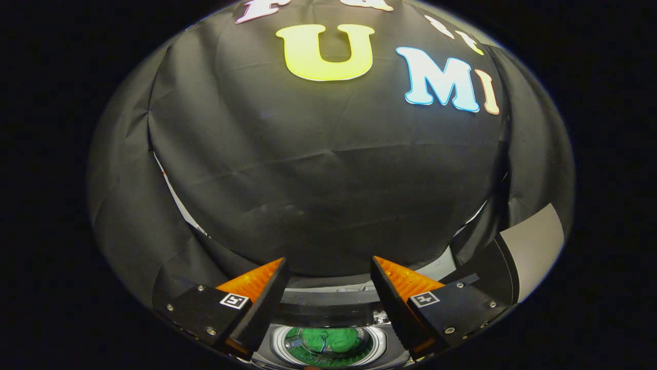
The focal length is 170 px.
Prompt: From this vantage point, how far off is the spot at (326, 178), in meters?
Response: 0.577 m.

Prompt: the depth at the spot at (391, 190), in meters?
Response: 0.639 m.

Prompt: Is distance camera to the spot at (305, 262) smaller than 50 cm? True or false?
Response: False.

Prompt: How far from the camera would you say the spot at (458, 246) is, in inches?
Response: 35.1 in.

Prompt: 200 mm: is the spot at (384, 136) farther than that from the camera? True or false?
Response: True.

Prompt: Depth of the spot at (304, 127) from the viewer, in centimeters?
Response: 47.5 cm.

